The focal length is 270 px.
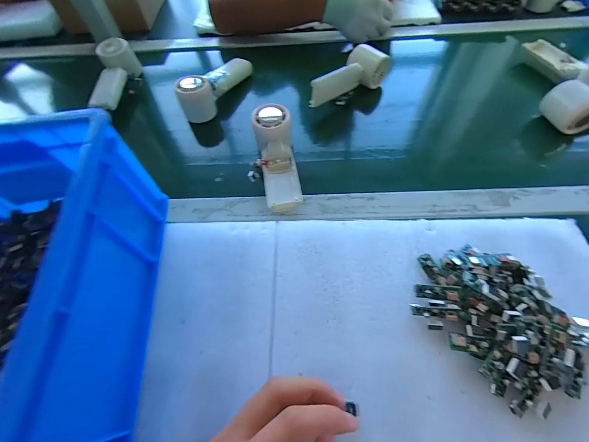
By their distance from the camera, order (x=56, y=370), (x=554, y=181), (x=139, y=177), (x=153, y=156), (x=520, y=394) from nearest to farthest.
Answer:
1. (x=56, y=370)
2. (x=520, y=394)
3. (x=139, y=177)
4. (x=554, y=181)
5. (x=153, y=156)

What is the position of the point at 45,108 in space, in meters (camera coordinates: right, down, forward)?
(-0.951, -0.428, 1.044)

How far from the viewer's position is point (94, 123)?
0.226 m

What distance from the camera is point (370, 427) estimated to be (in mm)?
211

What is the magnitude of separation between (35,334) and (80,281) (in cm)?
4.3

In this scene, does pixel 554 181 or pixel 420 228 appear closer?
pixel 420 228

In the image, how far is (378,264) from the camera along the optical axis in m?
0.282

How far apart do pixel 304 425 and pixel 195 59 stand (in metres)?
0.875

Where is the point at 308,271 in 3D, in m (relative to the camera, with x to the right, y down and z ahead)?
(0.014, 0.051, 0.278)

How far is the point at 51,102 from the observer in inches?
42.34

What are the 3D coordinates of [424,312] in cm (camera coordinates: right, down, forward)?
(11.7, 8.2, 24.4)

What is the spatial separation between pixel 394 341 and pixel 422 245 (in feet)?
0.347

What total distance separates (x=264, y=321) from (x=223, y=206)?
17.0 centimetres

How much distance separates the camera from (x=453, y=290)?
24.6 cm

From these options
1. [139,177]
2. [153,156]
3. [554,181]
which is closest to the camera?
[139,177]

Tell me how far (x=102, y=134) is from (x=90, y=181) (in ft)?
0.169

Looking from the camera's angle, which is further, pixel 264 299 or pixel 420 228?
pixel 420 228

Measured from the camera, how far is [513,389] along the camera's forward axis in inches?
8.63

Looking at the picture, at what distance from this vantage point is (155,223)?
0.984 ft

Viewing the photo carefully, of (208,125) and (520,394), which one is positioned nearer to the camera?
(520,394)

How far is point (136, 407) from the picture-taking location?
0.227 metres

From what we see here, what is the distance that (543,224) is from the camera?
0.993ft

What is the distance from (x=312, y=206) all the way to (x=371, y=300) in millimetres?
145
